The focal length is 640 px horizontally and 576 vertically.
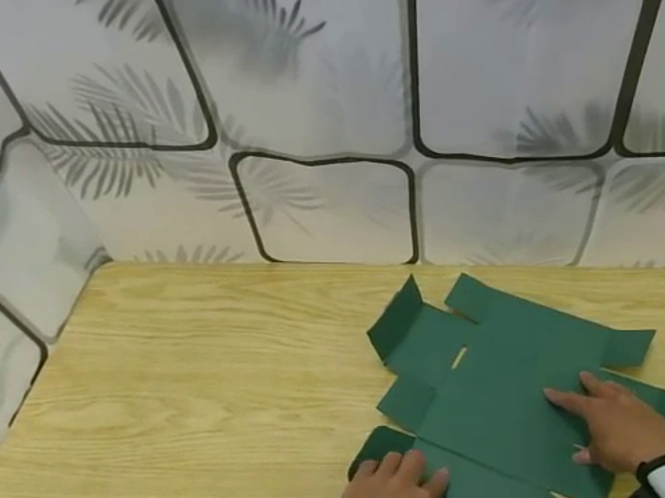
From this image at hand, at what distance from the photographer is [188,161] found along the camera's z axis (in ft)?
2.264

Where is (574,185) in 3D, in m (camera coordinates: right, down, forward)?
(0.248, -0.073, 0.633)

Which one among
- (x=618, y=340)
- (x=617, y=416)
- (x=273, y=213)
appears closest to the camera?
(x=617, y=416)

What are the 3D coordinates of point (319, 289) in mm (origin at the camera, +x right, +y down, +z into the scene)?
(-14, 54, 776)

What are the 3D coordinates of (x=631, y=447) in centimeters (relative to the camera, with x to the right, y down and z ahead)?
(23.3, 17.3, 46.6)

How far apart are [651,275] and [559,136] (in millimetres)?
267

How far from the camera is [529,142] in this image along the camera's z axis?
0.603 m

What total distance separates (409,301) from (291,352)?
0.144 metres

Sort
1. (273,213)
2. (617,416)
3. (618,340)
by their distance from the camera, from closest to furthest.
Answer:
(617,416) → (618,340) → (273,213)

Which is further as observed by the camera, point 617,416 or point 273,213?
point 273,213

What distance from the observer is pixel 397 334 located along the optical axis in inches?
27.30

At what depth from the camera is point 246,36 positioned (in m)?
0.565

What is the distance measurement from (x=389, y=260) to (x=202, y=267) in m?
0.232

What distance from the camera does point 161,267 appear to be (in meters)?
0.829

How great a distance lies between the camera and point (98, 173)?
2.368 feet

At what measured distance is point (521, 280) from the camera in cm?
73.4

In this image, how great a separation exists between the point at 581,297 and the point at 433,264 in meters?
0.181

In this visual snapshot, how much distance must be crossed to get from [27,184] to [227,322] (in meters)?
0.254

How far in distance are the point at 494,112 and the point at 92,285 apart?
528 millimetres

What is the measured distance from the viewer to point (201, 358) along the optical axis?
72.0 centimetres

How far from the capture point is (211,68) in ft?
1.967

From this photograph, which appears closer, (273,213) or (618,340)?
(618,340)

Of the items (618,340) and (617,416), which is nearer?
(617,416)
